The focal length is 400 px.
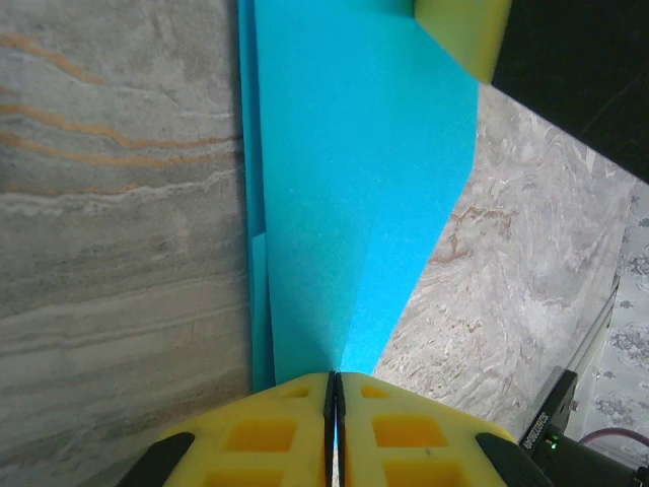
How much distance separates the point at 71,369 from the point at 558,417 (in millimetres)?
397

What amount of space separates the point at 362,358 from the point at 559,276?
220 millimetres

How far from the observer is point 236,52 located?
68mm

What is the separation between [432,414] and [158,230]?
56 millimetres

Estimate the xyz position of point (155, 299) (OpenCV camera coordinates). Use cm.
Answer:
(-2.9, 0.9, 6.7)

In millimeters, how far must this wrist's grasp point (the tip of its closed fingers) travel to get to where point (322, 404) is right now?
21

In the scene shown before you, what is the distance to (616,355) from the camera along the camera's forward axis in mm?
552

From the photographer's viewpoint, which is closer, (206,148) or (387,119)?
(206,148)

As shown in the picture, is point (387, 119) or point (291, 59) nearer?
point (291, 59)

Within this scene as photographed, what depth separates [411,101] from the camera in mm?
100

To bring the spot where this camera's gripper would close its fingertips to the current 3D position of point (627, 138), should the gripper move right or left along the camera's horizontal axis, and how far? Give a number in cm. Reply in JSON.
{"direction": "right", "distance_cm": 4.3}

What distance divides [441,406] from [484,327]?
126 millimetres

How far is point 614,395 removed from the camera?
57.1 centimetres

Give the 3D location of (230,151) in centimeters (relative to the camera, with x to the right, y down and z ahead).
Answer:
(-1.8, -1.7, 7.1)

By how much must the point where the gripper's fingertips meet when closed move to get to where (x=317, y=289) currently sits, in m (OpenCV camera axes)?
(-0.004, -0.025, -0.003)

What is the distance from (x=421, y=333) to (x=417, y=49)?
0.09m

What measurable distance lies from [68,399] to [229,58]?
0.197 feet

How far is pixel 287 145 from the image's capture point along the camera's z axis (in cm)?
7.7

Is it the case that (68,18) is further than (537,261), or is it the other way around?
(537,261)

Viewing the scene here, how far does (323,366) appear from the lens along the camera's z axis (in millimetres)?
97

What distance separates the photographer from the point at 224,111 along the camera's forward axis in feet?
0.23

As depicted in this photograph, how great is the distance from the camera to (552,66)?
0.06 m

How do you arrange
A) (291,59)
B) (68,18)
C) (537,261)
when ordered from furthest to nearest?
(537,261)
(291,59)
(68,18)

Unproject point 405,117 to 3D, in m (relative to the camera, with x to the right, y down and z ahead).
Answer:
(0.019, -0.032, 0.100)

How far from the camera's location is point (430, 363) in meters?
0.15

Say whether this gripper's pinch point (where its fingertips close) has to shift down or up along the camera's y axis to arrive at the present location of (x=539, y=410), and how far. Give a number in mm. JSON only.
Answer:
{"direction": "down", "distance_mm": 103}

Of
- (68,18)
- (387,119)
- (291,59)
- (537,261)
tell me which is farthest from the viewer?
(537,261)
